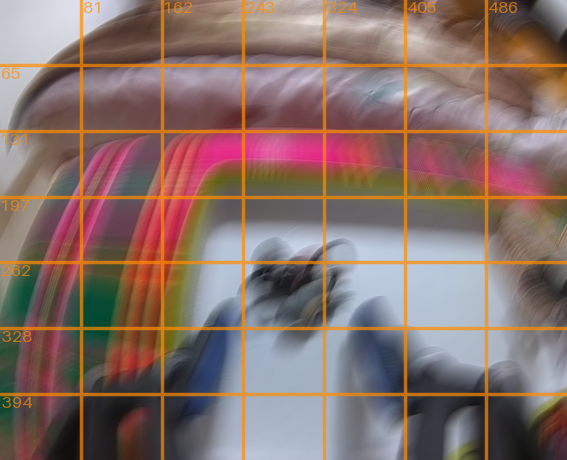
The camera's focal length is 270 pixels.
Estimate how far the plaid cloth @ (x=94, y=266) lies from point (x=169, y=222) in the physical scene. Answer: ~5.9 cm
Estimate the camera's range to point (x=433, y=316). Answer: ~13.3 cm
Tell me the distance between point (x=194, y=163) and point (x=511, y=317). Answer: ~26.2 cm
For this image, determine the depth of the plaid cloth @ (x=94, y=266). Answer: ~13.9 cm
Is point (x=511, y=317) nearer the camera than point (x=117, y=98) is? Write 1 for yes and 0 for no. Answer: 1
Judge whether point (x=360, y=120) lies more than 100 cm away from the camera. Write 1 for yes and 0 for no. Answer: 0
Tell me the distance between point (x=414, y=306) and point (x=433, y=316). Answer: ~1.4 cm
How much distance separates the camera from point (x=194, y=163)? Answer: ~19.3 cm
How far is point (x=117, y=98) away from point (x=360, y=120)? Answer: ~44.3 cm
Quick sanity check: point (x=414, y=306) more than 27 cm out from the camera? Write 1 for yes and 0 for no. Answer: 0
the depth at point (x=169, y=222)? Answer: ~16.2 cm
